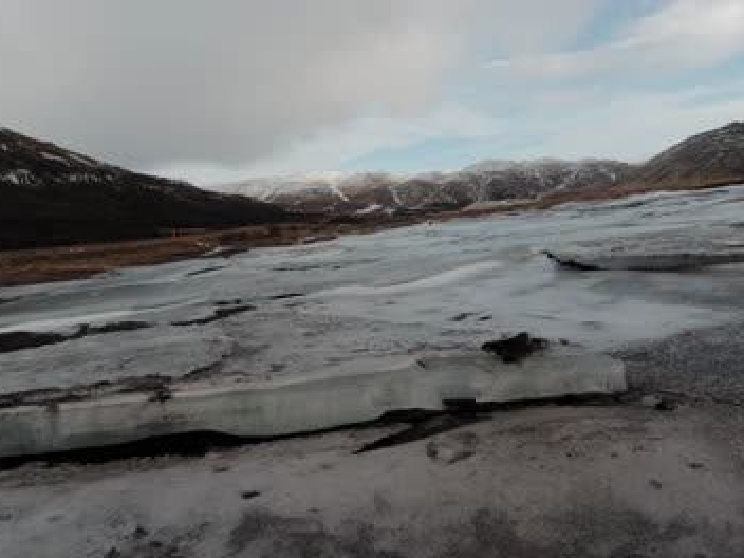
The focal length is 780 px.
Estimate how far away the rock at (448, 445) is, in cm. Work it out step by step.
Opposite edges: (425, 453), (477, 441)
Physical span ≈ 32.7 cm
Span in pixels = √((477 − 425)² + (453 − 441)²) = 53 px
Depth = focal length × physical span / span in pixels = 780 × 32.7 / 53 = 481.2 cm
